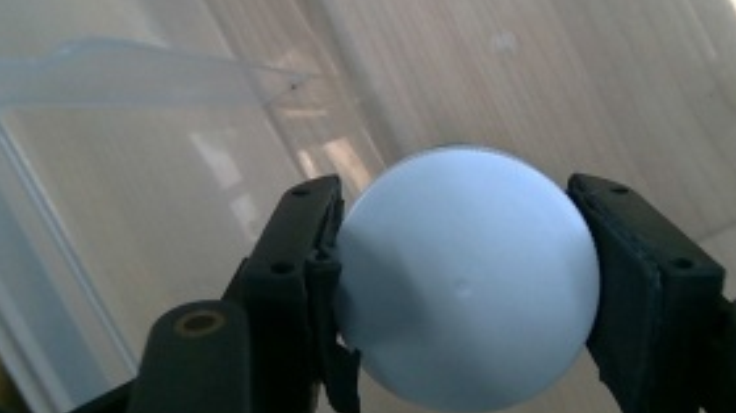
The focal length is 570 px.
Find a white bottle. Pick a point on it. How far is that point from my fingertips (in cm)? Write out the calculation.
Where the fingertips would meet: at (451, 212), depth ~ 11.2 cm
White bottle: at (463, 280), depth ~ 7.9 cm
Forward = object depth - fingertip depth = 7.9 - 11.2 = -3.3 cm
Right of the fingertips ~ -0.1 cm
Down from the fingertips ~ 0.7 cm
Straight-line distance = sqrt(forward**2 + right**2 + down**2) = sqrt((-3.3)**2 + (-0.1)**2 + 0.7**2) = 3.4 cm
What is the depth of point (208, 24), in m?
0.166
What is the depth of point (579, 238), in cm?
8.1
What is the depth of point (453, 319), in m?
0.080
